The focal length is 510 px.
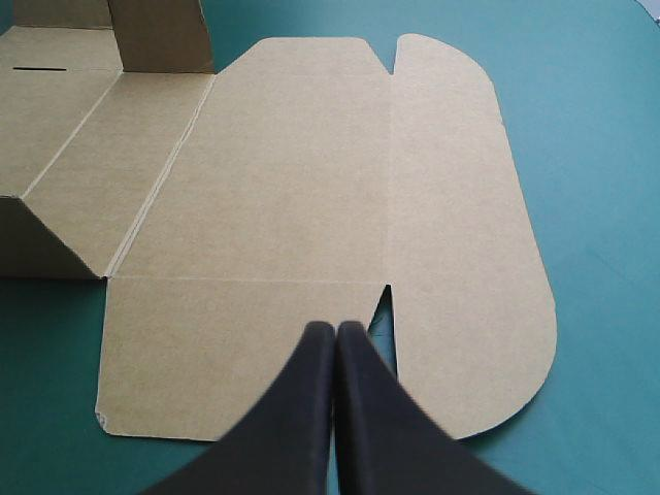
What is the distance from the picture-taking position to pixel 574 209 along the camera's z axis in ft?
1.173

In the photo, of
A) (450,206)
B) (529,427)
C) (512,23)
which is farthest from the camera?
(512,23)

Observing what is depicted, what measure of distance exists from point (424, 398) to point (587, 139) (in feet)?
0.919

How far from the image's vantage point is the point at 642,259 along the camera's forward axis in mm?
324

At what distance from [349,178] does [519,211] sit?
11.8cm

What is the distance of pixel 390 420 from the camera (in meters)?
0.078

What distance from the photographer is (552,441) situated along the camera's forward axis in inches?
9.61

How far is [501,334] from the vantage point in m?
0.276

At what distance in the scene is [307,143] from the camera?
39.7cm

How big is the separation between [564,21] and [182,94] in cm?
42.2

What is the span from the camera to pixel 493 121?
422 millimetres

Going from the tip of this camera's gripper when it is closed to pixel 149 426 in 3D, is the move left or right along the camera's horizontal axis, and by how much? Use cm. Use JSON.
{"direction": "left", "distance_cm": 8.6}

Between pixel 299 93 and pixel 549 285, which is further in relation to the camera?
pixel 299 93

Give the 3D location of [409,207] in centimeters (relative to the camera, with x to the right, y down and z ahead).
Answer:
(5.5, -1.1, 34.4)

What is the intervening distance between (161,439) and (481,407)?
0.499 ft

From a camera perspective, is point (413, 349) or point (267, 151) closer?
point (413, 349)

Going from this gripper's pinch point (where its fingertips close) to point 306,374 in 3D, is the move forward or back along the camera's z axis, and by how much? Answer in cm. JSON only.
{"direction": "back", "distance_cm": 3.1}

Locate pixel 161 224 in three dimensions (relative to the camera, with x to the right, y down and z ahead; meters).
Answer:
(-0.110, 0.001, 0.336)

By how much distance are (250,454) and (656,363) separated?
0.913 feet

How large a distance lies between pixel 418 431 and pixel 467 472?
12mm

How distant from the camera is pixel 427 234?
0.326 m

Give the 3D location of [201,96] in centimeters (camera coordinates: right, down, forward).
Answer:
(-11.1, -11.2, 44.9)

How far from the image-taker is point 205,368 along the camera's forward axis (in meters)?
0.261

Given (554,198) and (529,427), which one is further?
(554,198)

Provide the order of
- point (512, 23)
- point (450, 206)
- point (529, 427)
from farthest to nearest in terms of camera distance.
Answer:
1. point (512, 23)
2. point (450, 206)
3. point (529, 427)

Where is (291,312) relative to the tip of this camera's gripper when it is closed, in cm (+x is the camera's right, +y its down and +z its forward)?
(-2.2, 1.8, 16.1)

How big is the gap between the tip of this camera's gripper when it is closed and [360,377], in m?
0.032
